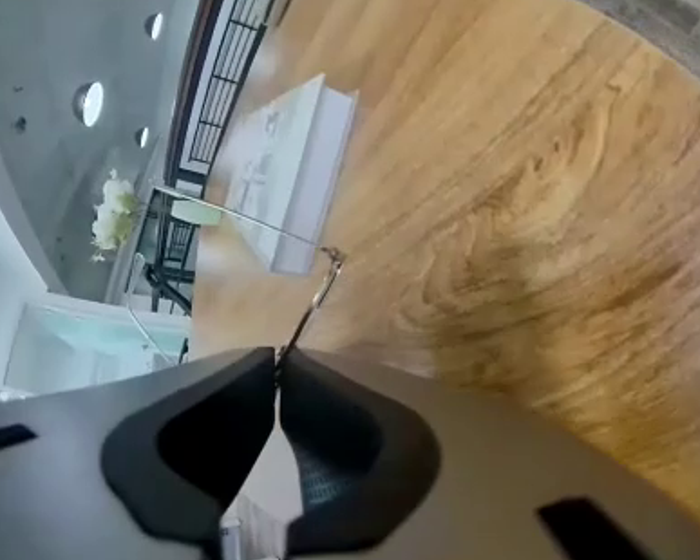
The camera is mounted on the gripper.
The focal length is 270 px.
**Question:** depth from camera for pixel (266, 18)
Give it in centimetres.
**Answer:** 43.0cm

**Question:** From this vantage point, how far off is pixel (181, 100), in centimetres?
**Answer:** 76.7cm

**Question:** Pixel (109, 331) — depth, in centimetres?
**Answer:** 237.6cm

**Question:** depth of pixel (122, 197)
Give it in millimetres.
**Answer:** 420mm

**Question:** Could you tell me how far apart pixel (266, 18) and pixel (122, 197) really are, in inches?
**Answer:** 21.1in

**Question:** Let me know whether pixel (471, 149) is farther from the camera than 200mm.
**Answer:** no

